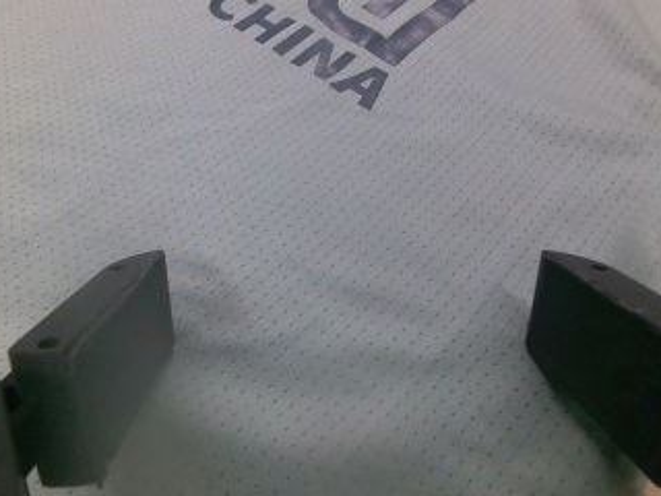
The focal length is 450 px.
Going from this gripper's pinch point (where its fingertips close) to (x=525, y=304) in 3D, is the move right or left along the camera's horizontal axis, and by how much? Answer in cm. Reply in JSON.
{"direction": "right", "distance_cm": 5.1}

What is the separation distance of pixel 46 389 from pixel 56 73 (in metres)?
0.161

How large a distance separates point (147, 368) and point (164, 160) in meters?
0.096

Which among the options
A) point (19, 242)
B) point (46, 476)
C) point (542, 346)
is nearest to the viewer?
point (46, 476)

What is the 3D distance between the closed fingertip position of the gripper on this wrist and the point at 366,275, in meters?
0.031

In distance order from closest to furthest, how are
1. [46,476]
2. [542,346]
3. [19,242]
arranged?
1. [46,476]
2. [542,346]
3. [19,242]

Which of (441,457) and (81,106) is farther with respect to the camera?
(81,106)

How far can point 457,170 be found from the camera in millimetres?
164

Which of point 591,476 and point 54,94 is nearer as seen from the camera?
point 591,476

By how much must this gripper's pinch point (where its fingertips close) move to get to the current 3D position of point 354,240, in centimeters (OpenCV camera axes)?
(0.4, -0.9, 3.6)

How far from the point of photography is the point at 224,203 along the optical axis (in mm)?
154

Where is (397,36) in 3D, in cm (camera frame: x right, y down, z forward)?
(2.8, -8.9, 19.0)

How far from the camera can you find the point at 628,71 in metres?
0.190

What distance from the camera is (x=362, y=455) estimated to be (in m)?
0.119

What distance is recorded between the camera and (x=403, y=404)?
12.6cm

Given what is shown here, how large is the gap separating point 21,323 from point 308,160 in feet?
0.338

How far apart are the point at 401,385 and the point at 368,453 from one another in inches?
0.81

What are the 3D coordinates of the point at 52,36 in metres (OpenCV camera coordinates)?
(-0.117, -0.089, 0.183)

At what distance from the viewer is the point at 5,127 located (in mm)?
164

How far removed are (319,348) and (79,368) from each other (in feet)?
0.246

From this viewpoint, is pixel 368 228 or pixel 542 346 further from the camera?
pixel 368 228

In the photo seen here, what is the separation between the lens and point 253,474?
0.383 ft

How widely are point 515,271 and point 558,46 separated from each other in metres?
0.116

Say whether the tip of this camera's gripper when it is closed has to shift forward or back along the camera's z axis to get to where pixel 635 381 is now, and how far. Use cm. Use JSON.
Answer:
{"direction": "back", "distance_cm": 3.5}

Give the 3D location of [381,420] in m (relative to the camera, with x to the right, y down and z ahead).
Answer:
(0.014, 0.047, 0.123)

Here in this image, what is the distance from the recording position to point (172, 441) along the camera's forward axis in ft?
0.376

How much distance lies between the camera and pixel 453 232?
15.2 centimetres
